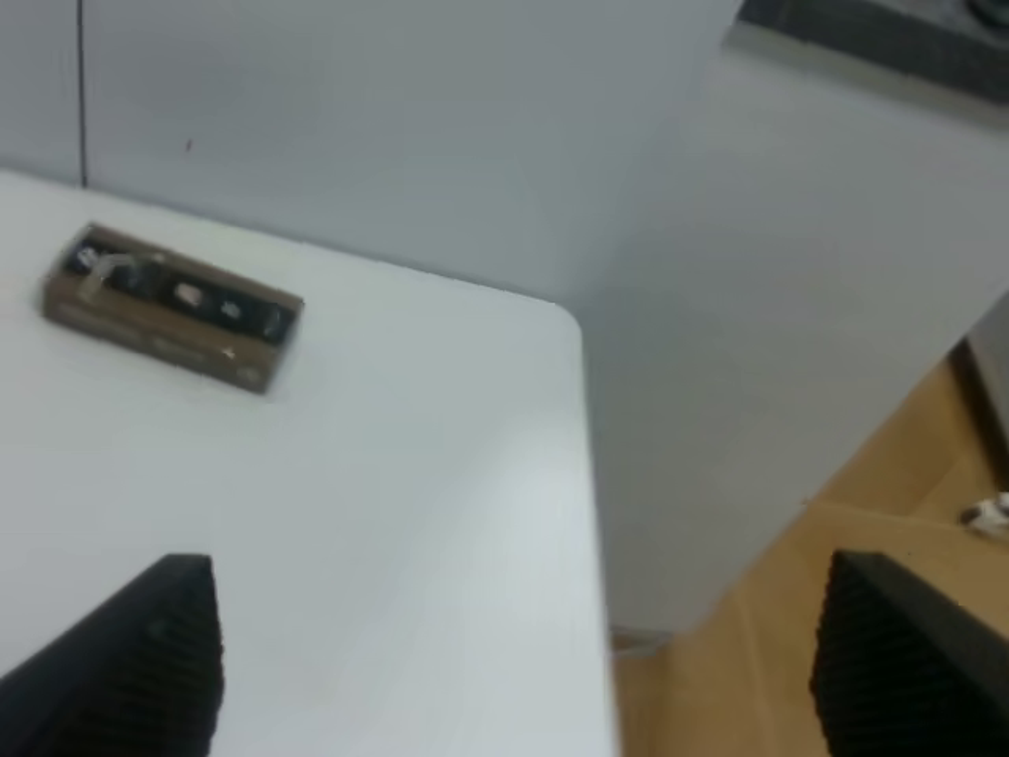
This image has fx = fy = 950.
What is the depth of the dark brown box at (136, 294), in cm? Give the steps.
True size ≈ 15.6 cm
Endpoints: (55, 266), (286, 347)
Size in pixels = sqrt((286 - 55)^2 + (347 - 266)^2) = 245 px
Depth = focal length * true size / size in pixels = 950 * 15.6 / 245 = 60.5 cm
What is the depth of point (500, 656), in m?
0.577
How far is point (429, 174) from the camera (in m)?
0.712
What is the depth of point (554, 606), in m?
0.613
